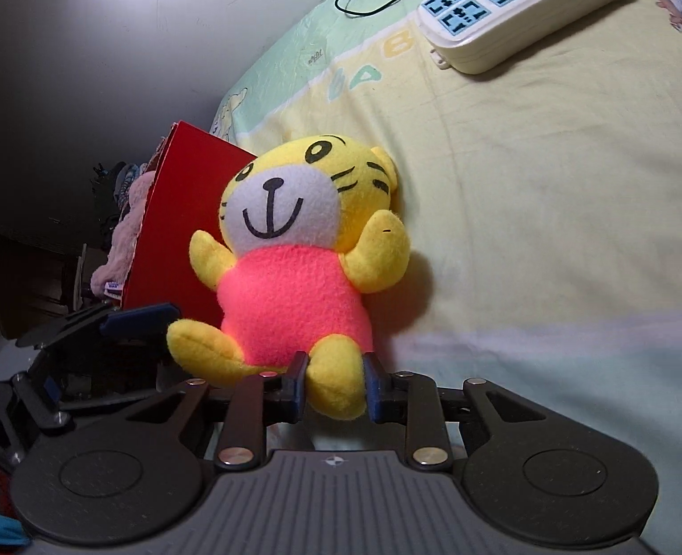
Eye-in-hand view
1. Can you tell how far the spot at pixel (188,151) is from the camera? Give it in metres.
about 0.267 metres
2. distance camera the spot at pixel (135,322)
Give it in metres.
about 0.180 metres
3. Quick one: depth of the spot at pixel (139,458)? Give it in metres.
about 0.048 metres
